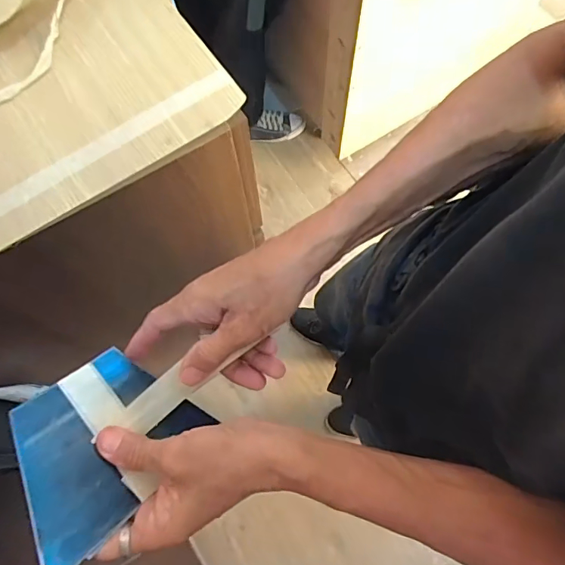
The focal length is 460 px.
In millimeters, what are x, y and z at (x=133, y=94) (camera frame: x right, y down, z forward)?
(-170, -215, 529)

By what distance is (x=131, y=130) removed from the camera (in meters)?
0.511

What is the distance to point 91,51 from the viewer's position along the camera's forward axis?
1.788 feet

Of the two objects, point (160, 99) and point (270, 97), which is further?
point (270, 97)

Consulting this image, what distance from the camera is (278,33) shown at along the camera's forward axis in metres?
1.242

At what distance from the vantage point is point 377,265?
0.492 metres

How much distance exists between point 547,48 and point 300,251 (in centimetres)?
21.6

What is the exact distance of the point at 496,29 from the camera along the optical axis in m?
1.444

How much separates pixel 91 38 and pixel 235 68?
0.744 metres

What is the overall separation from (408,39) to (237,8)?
1.500 feet

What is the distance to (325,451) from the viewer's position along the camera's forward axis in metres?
0.316

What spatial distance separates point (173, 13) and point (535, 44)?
1.372 ft

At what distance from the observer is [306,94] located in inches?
55.48

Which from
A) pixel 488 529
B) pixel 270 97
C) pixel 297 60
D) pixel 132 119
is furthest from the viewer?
pixel 270 97

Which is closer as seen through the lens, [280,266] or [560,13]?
[280,266]

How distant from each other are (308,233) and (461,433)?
18.5 centimetres

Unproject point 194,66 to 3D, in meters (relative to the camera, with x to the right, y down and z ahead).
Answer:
(-0.103, -0.254, 0.541)

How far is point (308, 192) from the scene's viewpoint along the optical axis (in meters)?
1.557

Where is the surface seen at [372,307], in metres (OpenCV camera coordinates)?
(0.089, 0.024, 0.451)

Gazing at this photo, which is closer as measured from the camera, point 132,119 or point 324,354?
point 132,119

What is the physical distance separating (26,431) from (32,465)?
2.2 cm

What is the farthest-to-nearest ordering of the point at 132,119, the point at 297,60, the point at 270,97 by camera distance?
the point at 270,97, the point at 297,60, the point at 132,119

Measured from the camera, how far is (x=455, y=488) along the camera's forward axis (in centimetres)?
32.1
